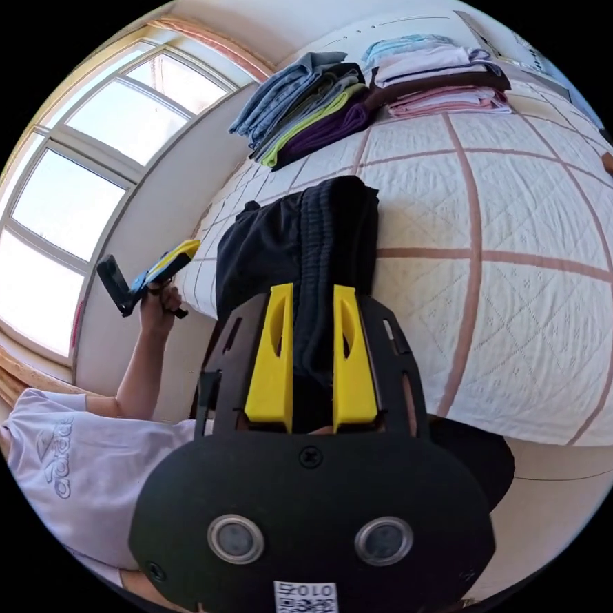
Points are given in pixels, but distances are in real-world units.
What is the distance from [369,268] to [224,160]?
5.082ft

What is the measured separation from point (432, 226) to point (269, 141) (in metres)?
0.595

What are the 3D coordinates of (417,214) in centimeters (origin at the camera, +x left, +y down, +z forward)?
(-13.8, -11.6, 20.2)

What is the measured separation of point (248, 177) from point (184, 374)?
1501mm

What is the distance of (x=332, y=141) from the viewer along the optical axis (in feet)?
1.402

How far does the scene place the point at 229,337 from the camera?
87mm

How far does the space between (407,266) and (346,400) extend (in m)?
0.182

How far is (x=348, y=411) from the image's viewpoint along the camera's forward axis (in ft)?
0.195

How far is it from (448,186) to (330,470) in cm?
30.7

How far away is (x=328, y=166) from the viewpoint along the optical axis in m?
0.377

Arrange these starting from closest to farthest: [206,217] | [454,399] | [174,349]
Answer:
[454,399] < [206,217] < [174,349]

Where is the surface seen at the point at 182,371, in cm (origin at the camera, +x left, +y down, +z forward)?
(102.8, 52.5, 135.8)

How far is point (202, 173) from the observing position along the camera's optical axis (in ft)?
3.512

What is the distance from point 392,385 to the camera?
0.066 metres

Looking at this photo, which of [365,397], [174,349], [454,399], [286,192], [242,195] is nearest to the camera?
[365,397]

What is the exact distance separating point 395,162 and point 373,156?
0.211ft

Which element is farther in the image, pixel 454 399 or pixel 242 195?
pixel 242 195

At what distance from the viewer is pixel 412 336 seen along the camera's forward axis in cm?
17.6

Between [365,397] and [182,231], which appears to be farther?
[182,231]

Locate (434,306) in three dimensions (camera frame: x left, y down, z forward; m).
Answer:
(-0.126, -0.001, 0.166)

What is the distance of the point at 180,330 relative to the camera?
132.3 cm

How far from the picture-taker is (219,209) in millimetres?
874
